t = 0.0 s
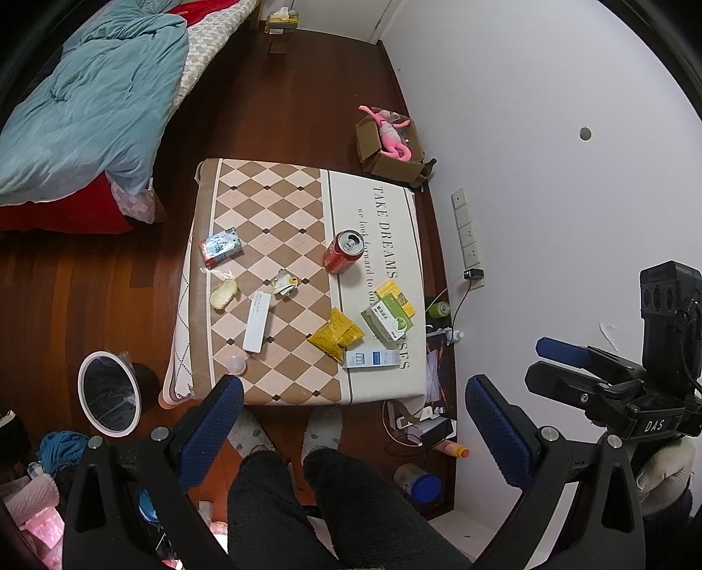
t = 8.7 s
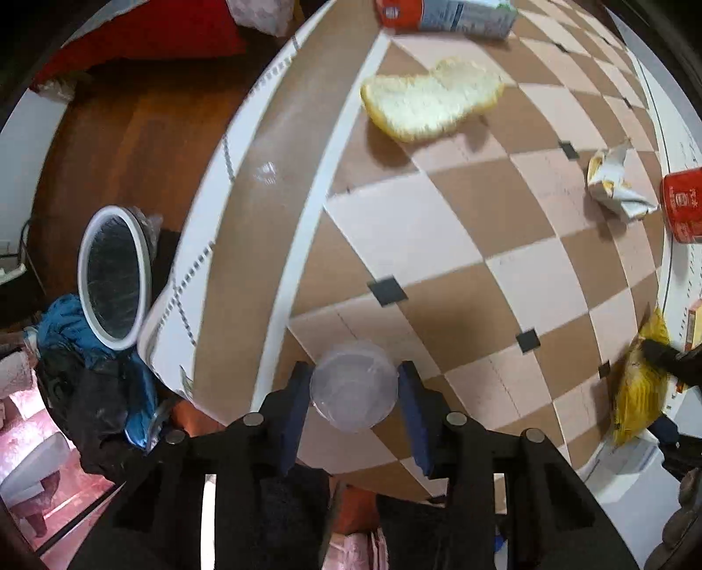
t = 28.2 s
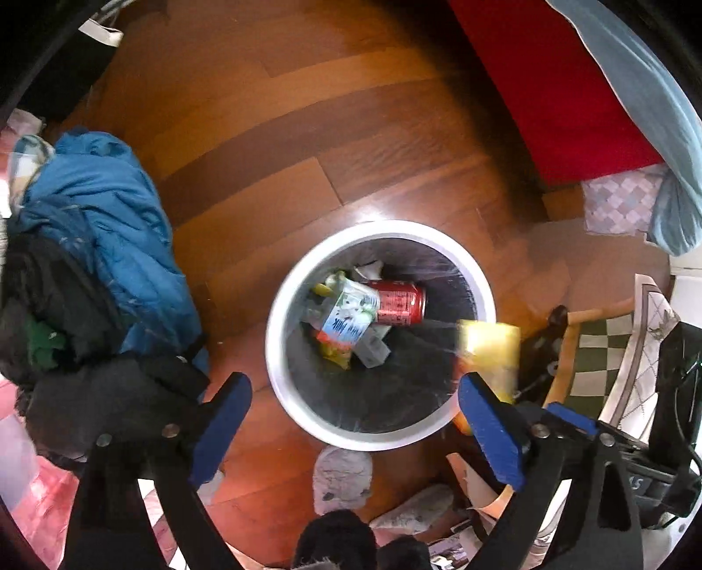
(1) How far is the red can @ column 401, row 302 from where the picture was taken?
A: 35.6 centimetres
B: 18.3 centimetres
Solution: A
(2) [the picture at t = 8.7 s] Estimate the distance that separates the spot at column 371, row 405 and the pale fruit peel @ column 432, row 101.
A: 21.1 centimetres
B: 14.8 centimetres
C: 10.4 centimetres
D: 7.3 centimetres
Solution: B
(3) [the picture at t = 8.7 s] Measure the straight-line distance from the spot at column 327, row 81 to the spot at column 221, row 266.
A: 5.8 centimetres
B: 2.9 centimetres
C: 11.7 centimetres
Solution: C
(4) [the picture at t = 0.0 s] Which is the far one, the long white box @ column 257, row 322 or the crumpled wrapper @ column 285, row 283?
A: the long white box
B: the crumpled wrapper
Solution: B
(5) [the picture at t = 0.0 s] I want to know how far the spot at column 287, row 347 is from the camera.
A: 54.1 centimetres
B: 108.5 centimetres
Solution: A
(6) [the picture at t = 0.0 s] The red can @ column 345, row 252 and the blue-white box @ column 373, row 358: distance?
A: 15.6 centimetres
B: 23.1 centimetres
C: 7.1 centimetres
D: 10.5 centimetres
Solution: B
